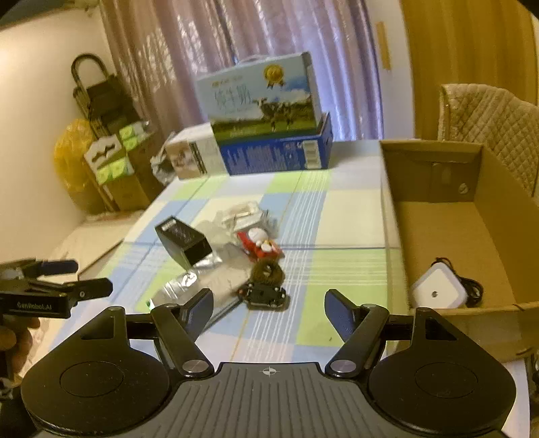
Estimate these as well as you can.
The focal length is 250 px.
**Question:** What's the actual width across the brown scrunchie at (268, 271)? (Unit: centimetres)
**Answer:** 5.0

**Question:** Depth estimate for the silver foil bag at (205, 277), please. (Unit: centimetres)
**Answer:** 35.0

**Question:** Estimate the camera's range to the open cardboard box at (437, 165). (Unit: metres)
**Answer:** 0.368

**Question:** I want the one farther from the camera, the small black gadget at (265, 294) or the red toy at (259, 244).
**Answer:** red toy

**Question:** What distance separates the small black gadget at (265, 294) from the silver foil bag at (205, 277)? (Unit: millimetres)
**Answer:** 89

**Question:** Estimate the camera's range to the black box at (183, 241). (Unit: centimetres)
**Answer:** 38.7

